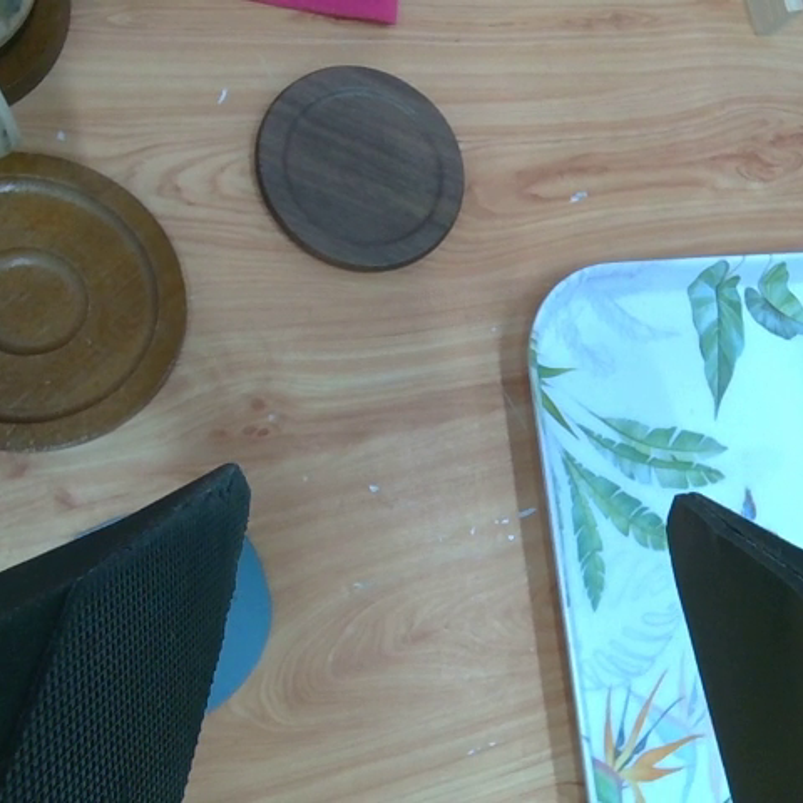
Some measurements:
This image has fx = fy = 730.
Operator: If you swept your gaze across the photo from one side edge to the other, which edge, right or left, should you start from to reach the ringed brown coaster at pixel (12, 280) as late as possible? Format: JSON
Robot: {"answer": "right"}
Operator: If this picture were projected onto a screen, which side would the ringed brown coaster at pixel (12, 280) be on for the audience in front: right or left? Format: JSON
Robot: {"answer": "left"}
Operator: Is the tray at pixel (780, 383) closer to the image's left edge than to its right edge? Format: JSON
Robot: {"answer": "no"}
